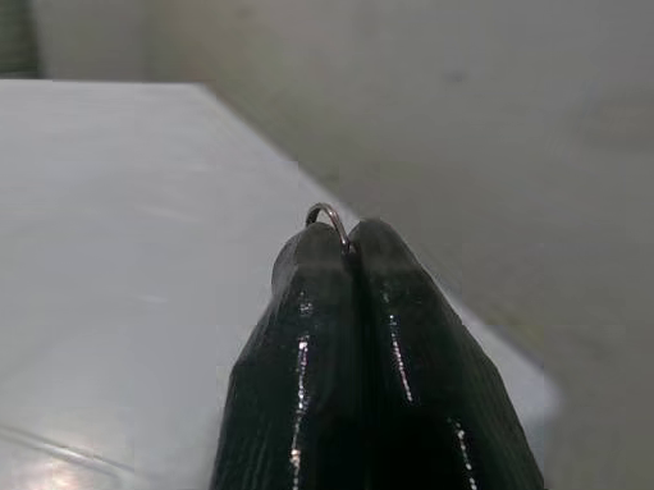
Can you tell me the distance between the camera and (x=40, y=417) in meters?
0.218

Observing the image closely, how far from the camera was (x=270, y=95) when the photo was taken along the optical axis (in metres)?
0.877

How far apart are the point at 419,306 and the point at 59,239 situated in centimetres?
35.1

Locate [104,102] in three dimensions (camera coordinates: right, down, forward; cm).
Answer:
(-35.9, -22.9, 81.1)

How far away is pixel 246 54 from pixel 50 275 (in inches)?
28.70

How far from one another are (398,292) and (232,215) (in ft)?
1.197

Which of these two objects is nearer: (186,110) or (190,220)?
(190,220)

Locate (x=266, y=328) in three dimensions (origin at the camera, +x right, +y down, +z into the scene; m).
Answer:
(-0.008, 0.011, 0.068)

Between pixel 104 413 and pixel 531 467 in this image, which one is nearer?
pixel 531 467

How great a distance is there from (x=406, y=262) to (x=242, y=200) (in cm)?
38.9

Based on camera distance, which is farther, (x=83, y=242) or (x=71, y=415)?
(x=83, y=242)

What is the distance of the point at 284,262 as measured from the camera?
0.086 metres

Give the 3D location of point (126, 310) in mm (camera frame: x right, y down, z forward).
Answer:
(-114, 37, 292)

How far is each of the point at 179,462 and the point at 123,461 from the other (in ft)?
0.072

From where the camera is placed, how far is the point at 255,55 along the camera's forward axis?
0.910 m

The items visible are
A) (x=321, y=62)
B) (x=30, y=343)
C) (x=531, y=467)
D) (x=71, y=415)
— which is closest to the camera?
(x=531, y=467)

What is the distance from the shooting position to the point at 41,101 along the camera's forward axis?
80.6 centimetres

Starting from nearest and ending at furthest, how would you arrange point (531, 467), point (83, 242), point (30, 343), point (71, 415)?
1. point (531, 467)
2. point (71, 415)
3. point (30, 343)
4. point (83, 242)

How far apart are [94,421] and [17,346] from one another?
2.75 inches

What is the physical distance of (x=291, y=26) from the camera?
2.679 ft

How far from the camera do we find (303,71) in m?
0.812

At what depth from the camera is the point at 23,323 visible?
0.271 metres

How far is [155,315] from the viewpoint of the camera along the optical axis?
292 millimetres
